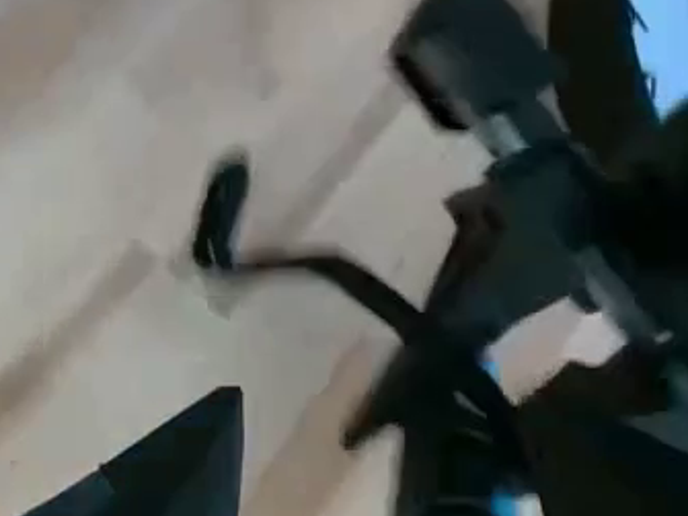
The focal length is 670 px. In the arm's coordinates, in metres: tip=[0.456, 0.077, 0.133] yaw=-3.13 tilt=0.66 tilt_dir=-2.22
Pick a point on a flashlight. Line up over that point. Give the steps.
Flashlight: at (452, 510)
Spot straight below the gripper: (197, 412)
Offset right in the picture ≈ 0.021 m
Offset up in the picture ≈ -0.018 m
Picture right, in the arm's axes = (cos(yaw), sin(yaw)) = (cos(-3.13), sin(-3.13)) = (-1.000, -0.012)
Picture up, in the arm's axes = (-sin(yaw), cos(yaw)) = (0.012, -1.000)
Move = offset right × picture right + offset up × picture up = 0.021 × (-1.000, -0.012) + (-0.018) × (0.012, -1.000) = (-0.021, 0.018) m
Target = tip + move = (0.456, 0.077) + (-0.021, 0.018) = (0.435, 0.095) m
Length of the move = √((-0.021)² + 0.018²) = 0.028 m
Already lined up (within 0.02 m)? 0.028 ≥ 0.02, so no
